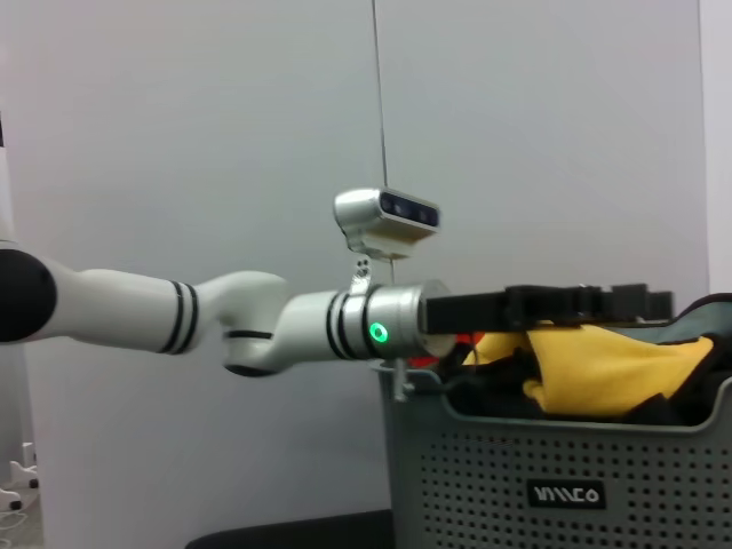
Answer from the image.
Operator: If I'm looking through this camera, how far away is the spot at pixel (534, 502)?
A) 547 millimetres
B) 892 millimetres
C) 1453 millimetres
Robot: A
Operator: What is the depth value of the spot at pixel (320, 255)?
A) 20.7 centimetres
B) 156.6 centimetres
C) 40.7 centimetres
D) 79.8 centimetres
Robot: D
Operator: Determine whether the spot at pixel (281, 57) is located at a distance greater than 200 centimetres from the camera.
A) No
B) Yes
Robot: A
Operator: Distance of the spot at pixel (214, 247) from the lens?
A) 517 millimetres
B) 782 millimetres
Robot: B
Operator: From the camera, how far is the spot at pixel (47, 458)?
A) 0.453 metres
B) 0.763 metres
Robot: B
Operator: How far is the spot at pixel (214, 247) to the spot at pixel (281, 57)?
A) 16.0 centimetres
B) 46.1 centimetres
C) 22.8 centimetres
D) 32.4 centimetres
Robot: C
